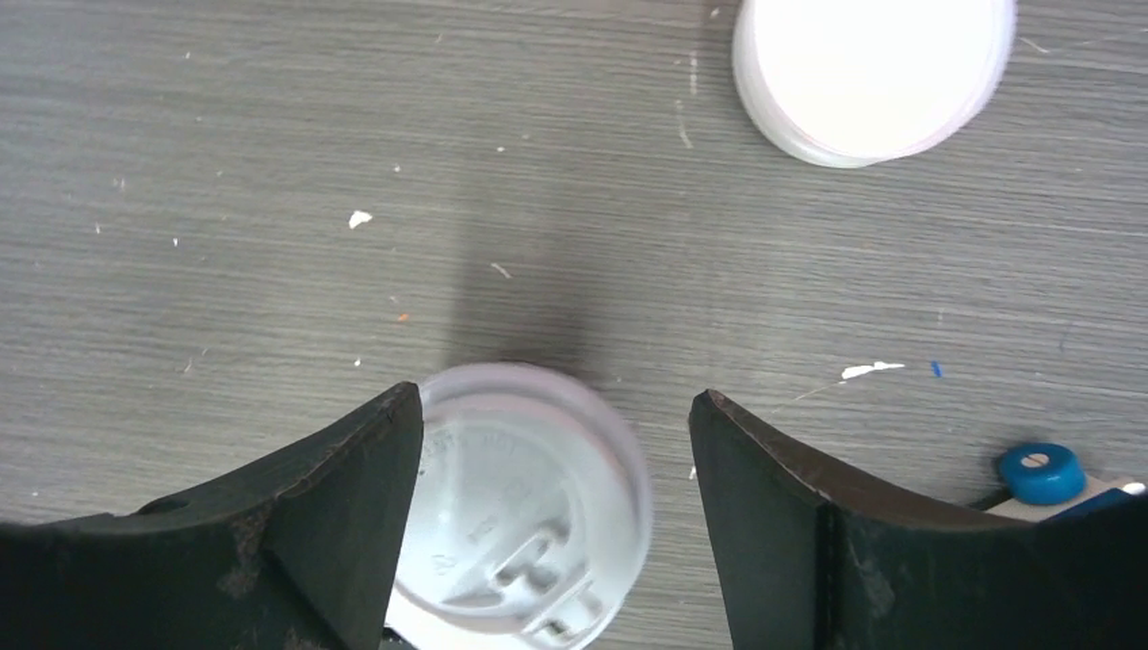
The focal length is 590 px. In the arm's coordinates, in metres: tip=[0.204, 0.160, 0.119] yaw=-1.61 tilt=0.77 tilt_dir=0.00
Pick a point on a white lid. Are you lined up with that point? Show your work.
White lid: at (867, 75)
Going straight down, the gripper lands at: (555, 402)
Gap right in the picture ≈ 0.106 m
Gap up in the picture ≈ 0.102 m
Picture right, in the arm's axes = (cos(yaw), sin(yaw)) = (cos(-1.61), sin(-1.61)) = (-0.039, -0.999)
Picture up, in the arm's axes = (-sin(yaw), cos(yaw)) = (0.999, -0.039)
Move = gap right * picture right + gap up * picture up = 0.106 * (-0.039, -0.999) + 0.102 * (0.999, -0.039) = (0.098, -0.110) m
New position = tip + move = (0.204, 0.160) + (0.098, -0.110) = (0.302, 0.050) m
Length of the move = sqrt(0.098^2 + (-0.110)^2) = 0.147 m
Lined up (within 0.02 m)? 0.147 >= 0.02, so no
